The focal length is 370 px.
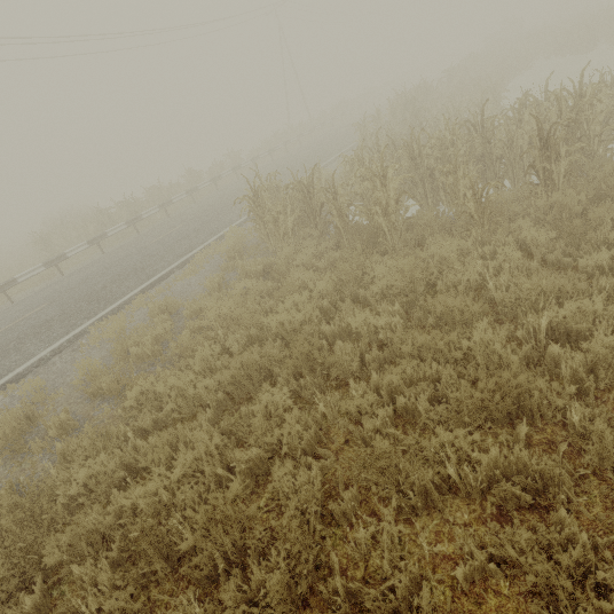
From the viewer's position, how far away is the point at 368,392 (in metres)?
4.03

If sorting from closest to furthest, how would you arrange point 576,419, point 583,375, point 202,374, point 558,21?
point 576,419, point 583,375, point 202,374, point 558,21

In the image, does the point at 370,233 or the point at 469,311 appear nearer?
the point at 469,311

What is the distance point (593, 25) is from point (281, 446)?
3156 cm

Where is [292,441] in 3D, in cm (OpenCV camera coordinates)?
(-16, 139, 394)

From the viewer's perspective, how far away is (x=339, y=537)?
10.4 feet

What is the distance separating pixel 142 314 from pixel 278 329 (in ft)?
14.8

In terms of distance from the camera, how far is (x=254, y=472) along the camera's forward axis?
3899mm

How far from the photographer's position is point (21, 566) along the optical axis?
3.65m

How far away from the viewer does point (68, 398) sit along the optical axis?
623 centimetres

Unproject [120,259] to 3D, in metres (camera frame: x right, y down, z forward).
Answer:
(-6.77, -1.76, 12.99)

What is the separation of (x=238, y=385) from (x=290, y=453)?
1.40 m

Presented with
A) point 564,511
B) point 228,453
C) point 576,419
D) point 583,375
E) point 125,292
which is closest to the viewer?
point 564,511

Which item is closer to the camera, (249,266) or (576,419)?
(576,419)

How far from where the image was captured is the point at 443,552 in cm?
285

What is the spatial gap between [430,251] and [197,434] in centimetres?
420

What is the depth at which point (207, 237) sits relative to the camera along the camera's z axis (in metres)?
11.9

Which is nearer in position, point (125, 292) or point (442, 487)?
point (442, 487)

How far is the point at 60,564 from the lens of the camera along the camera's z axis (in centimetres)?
381

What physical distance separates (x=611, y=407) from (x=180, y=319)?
6743 mm

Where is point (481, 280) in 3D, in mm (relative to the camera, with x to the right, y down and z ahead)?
(2515, -410, 5363)

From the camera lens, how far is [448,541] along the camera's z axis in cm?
290
